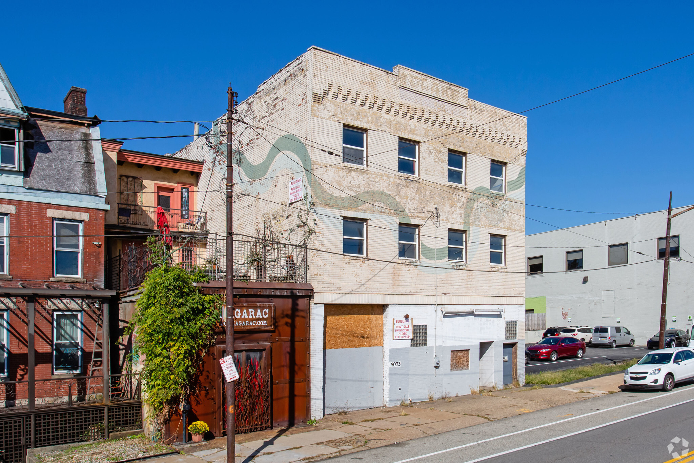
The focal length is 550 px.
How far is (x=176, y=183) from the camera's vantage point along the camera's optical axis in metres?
24.3

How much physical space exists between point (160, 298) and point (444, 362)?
11.3 m

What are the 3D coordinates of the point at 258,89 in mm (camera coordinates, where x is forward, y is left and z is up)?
(21469, 3460, 5571)

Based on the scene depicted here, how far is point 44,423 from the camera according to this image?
14195 millimetres

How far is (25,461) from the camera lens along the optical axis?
13.6 meters

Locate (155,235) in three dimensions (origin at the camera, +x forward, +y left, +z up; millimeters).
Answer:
(17922, 6281, -127)

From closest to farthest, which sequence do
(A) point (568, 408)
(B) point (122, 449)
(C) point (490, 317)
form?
(B) point (122, 449) < (A) point (568, 408) < (C) point (490, 317)

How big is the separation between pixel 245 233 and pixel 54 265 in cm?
676

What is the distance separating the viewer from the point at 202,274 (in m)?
15.7

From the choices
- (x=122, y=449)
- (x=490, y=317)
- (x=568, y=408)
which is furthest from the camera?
(x=490, y=317)

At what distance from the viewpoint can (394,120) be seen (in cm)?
2031

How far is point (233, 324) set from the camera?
46.1 feet

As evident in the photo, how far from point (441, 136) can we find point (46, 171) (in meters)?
14.1

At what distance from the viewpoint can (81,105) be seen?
69.4ft

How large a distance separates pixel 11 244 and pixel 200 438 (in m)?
8.38

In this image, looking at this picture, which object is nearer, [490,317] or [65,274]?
[65,274]

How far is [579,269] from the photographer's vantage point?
48625 millimetres

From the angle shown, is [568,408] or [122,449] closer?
[122,449]

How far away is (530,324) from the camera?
48312 mm

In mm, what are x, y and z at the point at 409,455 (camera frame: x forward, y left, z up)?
(12484, -1425, -5093)

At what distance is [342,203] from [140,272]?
684 centimetres

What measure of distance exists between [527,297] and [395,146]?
37857 mm

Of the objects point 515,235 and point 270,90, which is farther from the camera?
point 515,235
